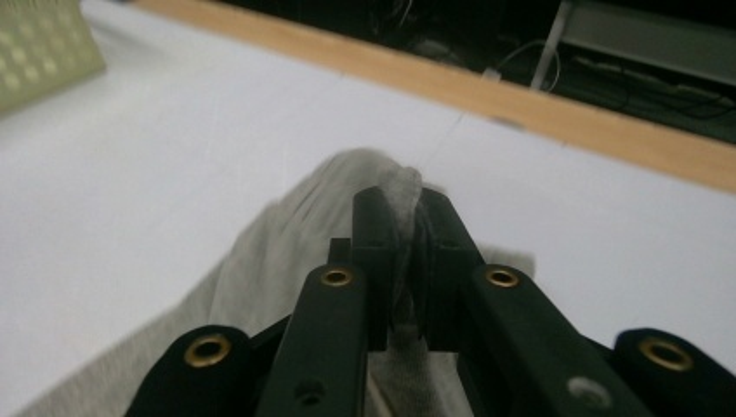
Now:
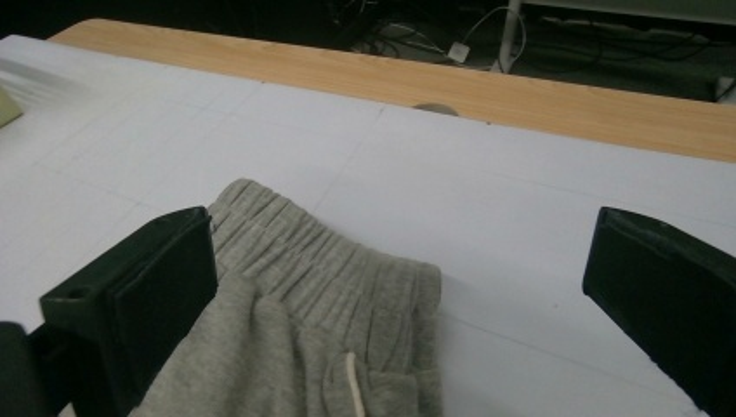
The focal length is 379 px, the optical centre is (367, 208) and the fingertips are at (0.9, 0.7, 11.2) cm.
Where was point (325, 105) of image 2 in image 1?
[404, 105]
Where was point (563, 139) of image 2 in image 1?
[635, 170]
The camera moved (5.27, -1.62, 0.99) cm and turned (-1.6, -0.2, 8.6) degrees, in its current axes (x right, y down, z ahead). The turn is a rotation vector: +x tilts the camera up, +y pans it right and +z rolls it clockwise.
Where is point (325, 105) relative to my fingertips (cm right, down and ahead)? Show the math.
Same point in image 1: (404, 105)
Lens distortion: small
Corrected for the turn = (404, 105) rotated by (1.6, 0.2, -8.6) degrees = (389, 89)
Shift in x = 389 - 325 = 64 px
Pixels from centre = 389 - 367 = 22 px
Depth = (focal length · move right - pixels from centre · move ahead) / shift = (379 · 5.27 - 22 · 0.99) / 64 = (1997.33 - 21.78) / 64 = 1975.55 / 64 = 30.9 cm
Right of the camera = (x - centre x) · depth / focal length = (325 - 367) · 30.9 / 379 = -3.4 cm
Down from the camera = (y - centre y) · depth / focal length = (105 - 208) · 30.9 / 379 = -8.4 cm
Offset = (right, down, depth) - fingertips = (-3.4, -8.4, 30.9) - (0.9, 0.7, 11.2) = (-4.3, -9.1, 19.7) cm
Between the fingers? no
